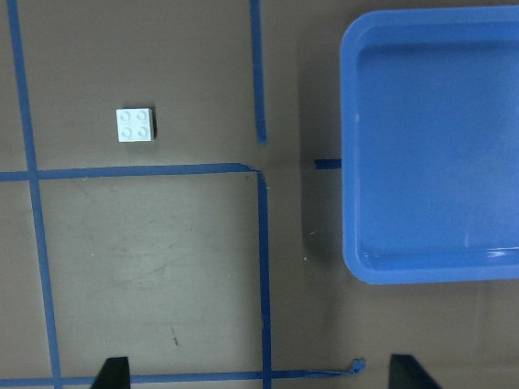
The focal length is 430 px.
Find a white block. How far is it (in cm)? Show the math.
Location: (135, 120)
Edges: (117, 124), (153, 124)
Apparent size = 153 - 117 = 36 px
Physical size ≈ 3.7 cm
Depth = focal length · physical size / apparent size = 430 · 3.7 / 36 = 44.2 cm
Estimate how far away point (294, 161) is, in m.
0.46
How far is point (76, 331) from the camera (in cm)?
49.9
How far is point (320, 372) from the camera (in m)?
0.51
